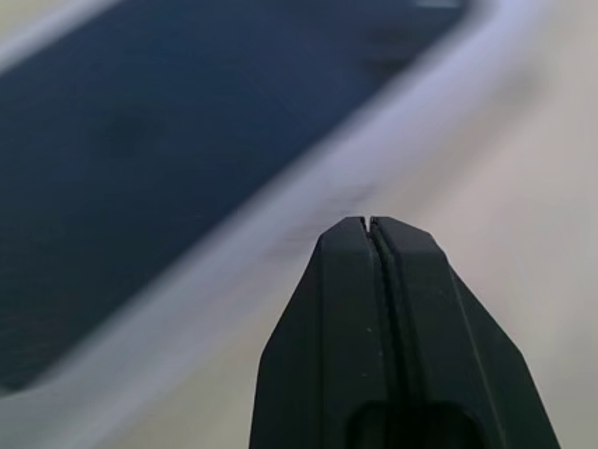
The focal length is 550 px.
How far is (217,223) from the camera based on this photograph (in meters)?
0.108

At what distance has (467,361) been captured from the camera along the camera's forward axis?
0.201 feet

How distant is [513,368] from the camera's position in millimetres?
65

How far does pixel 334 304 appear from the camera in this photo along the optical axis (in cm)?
6.9

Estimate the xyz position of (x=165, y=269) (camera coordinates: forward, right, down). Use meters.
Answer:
(0.105, -0.025, 0.008)

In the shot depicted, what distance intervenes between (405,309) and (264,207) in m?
0.049

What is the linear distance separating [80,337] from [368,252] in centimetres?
5.6

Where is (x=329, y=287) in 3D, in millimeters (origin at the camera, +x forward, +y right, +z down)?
(71, 4, 8)

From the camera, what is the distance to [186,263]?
10.5 centimetres

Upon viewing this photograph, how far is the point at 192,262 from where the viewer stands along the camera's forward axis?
0.106 m

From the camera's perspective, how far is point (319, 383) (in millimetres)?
61

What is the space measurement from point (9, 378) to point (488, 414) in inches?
3.24

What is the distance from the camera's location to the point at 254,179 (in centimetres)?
11.2

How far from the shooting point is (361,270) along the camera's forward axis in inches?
2.92

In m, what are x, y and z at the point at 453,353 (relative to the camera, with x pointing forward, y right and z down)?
(0.062, 0.017, 0.014)
